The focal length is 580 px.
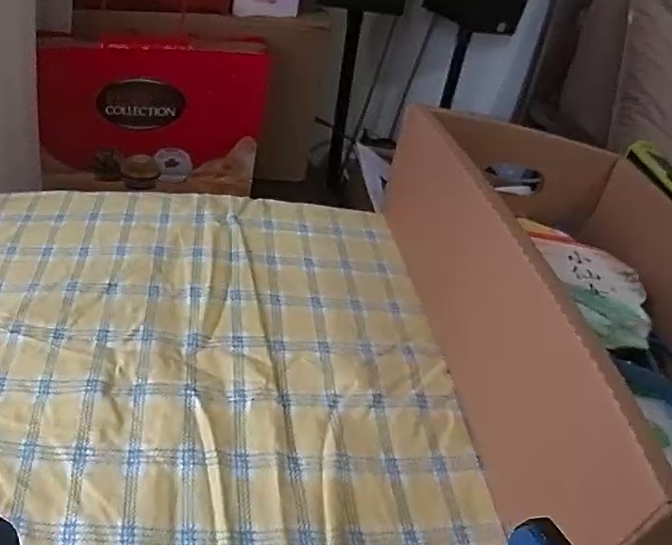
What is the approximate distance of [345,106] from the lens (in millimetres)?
1074

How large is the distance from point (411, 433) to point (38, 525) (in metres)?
0.215

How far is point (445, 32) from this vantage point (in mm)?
1160

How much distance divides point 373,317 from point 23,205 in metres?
0.308

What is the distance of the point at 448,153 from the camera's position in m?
0.409

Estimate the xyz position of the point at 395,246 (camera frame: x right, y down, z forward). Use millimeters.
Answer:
(52, -23, 501)

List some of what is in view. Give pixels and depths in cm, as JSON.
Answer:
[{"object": "table", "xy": [173, 358], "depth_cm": 34.1}]

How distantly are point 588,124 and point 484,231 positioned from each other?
911 millimetres

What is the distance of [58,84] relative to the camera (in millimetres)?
669

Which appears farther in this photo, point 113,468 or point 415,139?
point 415,139

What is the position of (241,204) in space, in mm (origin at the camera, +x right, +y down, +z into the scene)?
(-81, -60, 499)

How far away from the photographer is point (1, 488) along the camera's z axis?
245 millimetres

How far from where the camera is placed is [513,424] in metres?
0.300

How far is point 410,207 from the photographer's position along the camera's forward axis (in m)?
0.476

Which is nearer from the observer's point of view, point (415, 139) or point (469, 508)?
point (469, 508)

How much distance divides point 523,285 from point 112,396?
0.778ft

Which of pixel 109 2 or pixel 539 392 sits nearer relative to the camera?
pixel 539 392

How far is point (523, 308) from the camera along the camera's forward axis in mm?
304
